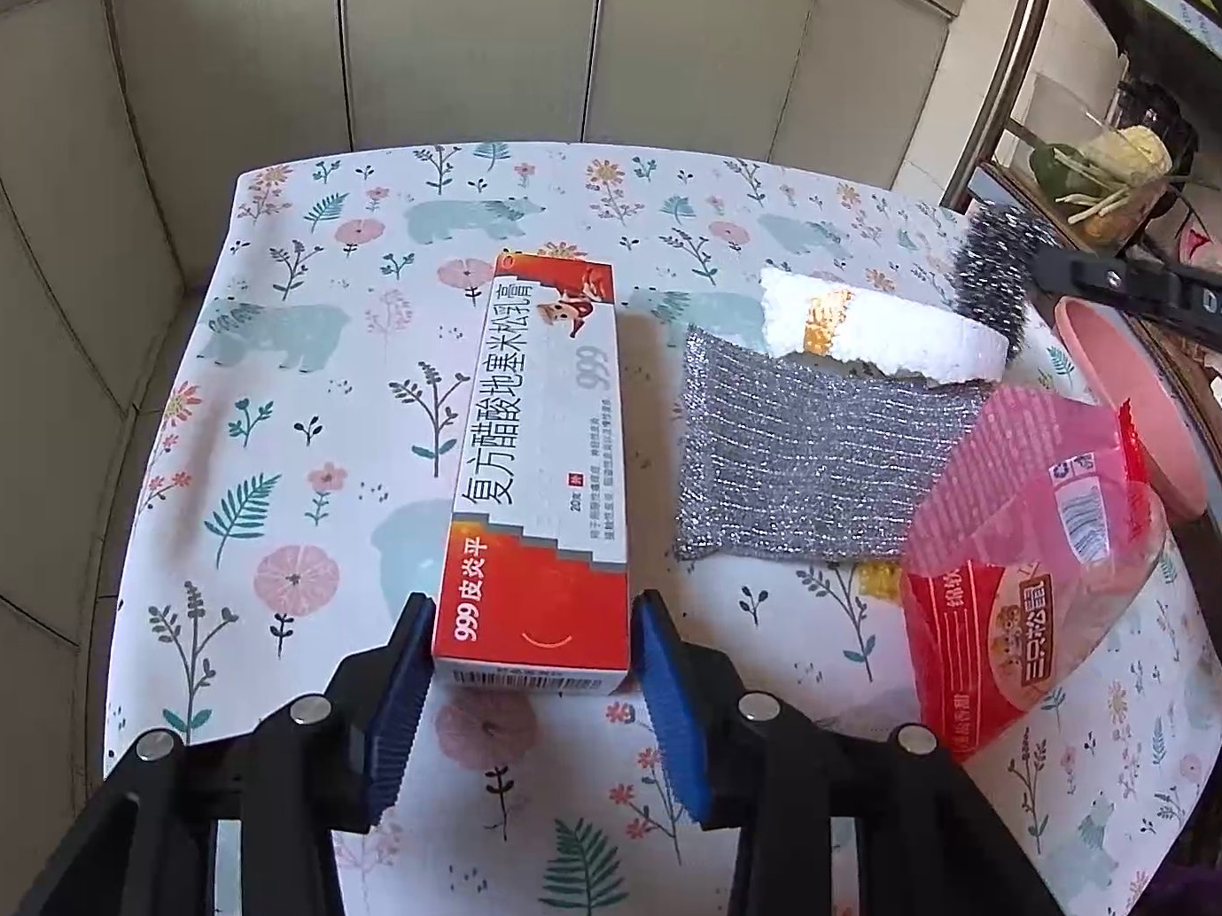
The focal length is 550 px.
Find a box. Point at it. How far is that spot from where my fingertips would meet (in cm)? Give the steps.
Where the fingertips would meet: at (537, 613), depth ≈ 13.1 cm
Box: at (534, 597), depth ≈ 11.1 cm
Ahead = object depth − fingertip depth = 11.1 − 13.1 = -2.0 cm
Right of the fingertips ≈ -0.1 cm
Down from the fingertips ≈ -0.9 cm
Distance = √(ahead² + right² + down²) = √((-2.0)² + (-0.1)² + (-0.9)²) = 2.2 cm
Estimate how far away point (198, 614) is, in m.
0.12
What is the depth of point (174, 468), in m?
0.14
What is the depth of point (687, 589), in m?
0.14
